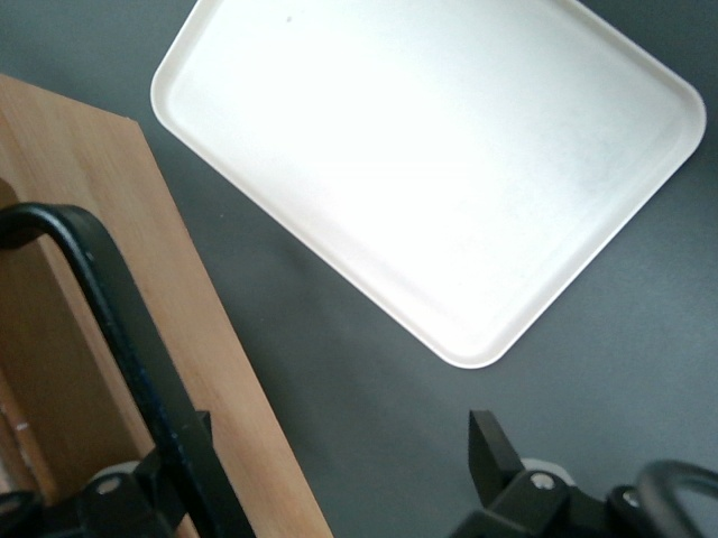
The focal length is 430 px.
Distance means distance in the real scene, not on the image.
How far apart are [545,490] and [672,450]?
34.5 cm

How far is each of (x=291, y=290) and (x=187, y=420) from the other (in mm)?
279

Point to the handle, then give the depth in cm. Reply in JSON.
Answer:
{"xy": [111, 313], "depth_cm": 10.3}

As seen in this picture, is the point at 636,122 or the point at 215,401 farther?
the point at 636,122

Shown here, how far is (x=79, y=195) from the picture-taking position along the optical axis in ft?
0.569

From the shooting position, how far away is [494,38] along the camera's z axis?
0.324 metres

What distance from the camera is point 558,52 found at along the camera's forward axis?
318 mm

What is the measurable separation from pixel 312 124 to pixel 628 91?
0.241 m

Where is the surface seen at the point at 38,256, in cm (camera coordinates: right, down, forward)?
(-10.9, -0.5, 14.4)

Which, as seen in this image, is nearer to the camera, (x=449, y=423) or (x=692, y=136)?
(x=692, y=136)

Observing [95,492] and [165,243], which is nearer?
[95,492]

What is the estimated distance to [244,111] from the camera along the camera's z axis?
36.6cm

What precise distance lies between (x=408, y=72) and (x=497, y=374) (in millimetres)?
257

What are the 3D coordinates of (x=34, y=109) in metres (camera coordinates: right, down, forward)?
(-0.133, -0.065, 0.172)

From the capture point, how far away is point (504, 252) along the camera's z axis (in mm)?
346

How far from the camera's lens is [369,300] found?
0.374 metres

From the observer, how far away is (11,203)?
0.482ft

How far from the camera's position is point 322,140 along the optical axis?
1.177 ft
